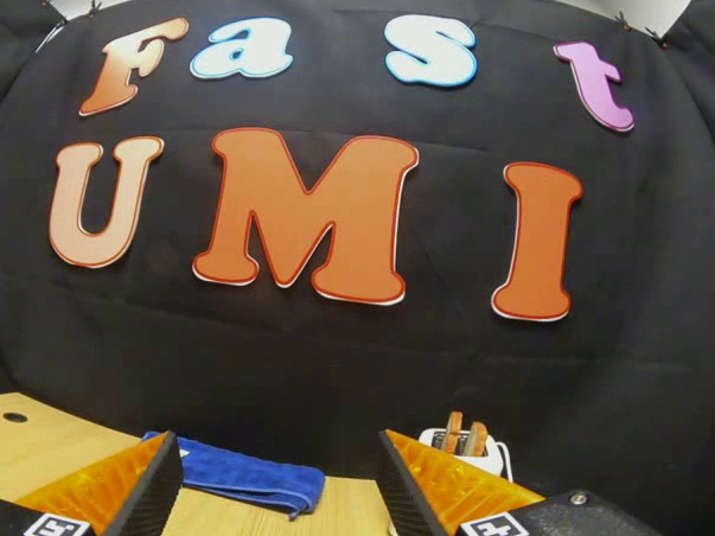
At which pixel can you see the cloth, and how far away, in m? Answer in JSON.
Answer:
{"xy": [243, 474], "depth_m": 0.478}

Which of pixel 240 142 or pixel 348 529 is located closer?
pixel 348 529

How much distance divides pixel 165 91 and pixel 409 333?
75.7 centimetres

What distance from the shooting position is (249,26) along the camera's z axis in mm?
731

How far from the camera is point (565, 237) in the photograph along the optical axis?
1.966 feet

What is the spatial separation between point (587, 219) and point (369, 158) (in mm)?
419

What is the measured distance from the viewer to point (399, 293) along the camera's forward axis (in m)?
0.593

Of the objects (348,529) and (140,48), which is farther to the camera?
(140,48)

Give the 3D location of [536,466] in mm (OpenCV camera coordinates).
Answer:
(351, 396, 555)

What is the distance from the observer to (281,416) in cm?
57.9

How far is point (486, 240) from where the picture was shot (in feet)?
1.985

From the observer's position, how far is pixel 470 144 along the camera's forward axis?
0.636 meters

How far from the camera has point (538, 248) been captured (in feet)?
1.957

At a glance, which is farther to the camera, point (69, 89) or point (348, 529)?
point (69, 89)

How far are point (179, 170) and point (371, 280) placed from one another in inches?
16.66

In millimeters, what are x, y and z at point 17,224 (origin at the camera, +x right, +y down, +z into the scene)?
(-785, -124, 627)

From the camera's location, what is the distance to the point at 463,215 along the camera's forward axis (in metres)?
0.612

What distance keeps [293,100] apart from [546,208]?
0.515 m
